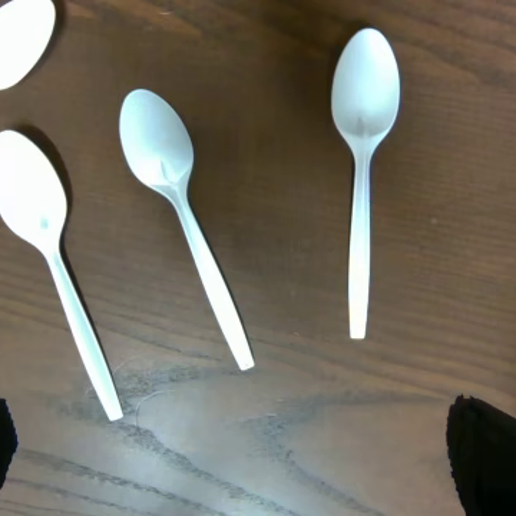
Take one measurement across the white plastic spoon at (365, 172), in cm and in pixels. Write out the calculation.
Real size ~ 16.7 cm
Opposite edges: (365, 29), (365, 334)
Apparent size = 334 - 29 = 305 px
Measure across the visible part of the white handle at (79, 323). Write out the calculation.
Real size ~ 9.9 cm
Opposite edges: (52, 255), (117, 419)
Apparent size = sqrt((117 - 52)**2 + (419 - 255)**2) = 176 px
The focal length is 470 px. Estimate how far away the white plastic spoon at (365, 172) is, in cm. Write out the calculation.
Distance from the camera = focal length * real size / apparent size = 470 * 16.7 / 305 = 25.7 cm
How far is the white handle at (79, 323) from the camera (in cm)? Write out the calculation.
Distance from the camera = focal length * real size / apparent size = 470 * 9.9 / 176 = 26.4 cm
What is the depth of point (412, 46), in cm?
26.5
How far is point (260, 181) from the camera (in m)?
0.264
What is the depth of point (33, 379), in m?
0.263
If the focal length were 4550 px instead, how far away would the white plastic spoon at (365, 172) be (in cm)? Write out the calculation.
Distance from the camera = focal length * real size / apparent size = 4550 * 16.7 / 305 = 249.1 cm
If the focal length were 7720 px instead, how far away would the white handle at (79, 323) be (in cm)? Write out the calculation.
Distance from the camera = focal length * real size / apparent size = 7720 * 9.9 / 176 = 434.2 cm
